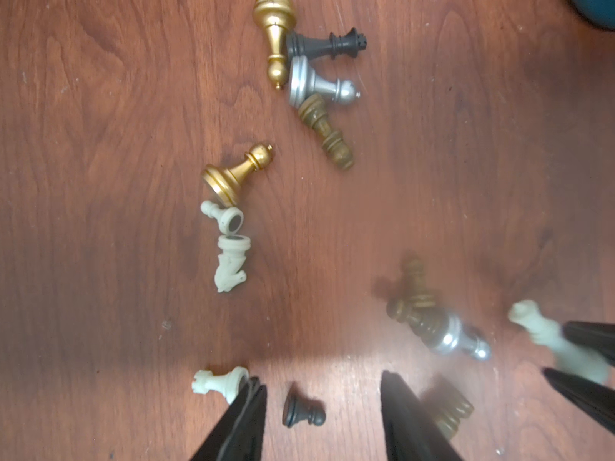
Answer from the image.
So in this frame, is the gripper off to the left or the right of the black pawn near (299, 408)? right
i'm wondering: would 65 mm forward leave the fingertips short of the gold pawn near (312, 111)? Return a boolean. true
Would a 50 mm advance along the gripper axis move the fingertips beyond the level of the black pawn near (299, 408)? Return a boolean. true
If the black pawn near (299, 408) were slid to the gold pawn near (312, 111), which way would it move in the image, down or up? up
